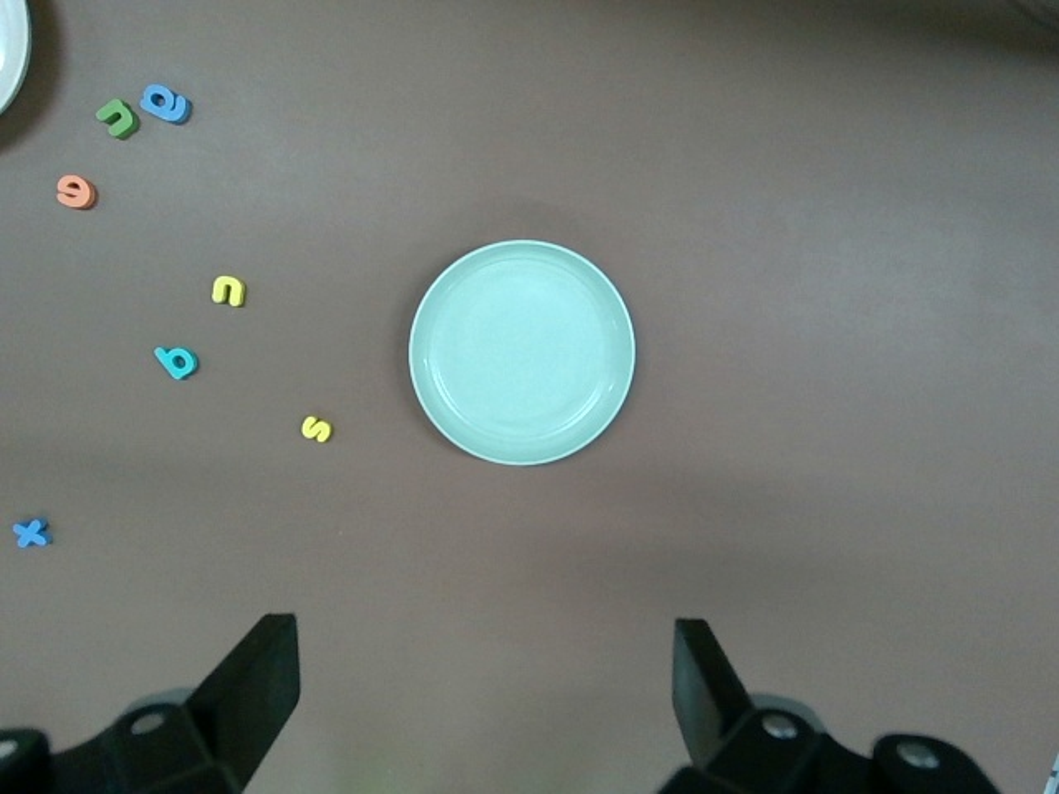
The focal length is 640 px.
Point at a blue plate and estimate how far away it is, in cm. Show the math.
Location: (523, 346)
Edges: (409, 352), (634, 352)
Size in the image = 634 − 409 = 225 px
Real size ≈ 19.8 cm
Depth = focal length × real size ÷ size in the image = 640 × 19.8 ÷ 225 = 56.3 cm
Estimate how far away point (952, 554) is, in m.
0.661
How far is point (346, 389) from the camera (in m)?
0.580
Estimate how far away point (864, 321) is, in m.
0.610
